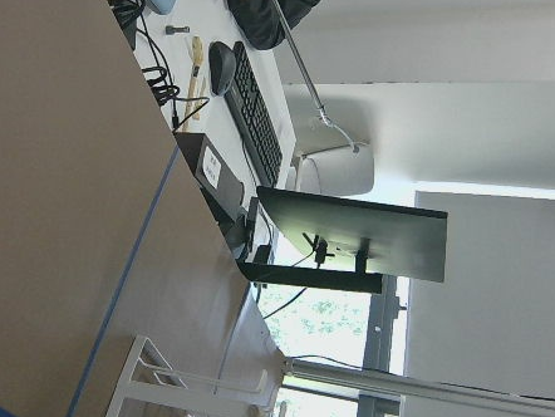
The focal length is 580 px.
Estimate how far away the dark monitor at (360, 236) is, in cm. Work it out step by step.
Actual span ≈ 31.0 cm
Endpoints: (277, 225), (445, 248)
Span in pixels = sqrt((445 - 277)^2 + (248 - 225)^2) = 170 px
Depth = focal length * actual span / span in pixels = 580 * 31.0 / 170 = 105.8 cm
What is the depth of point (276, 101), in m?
1.600
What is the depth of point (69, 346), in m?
0.596
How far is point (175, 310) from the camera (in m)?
0.822
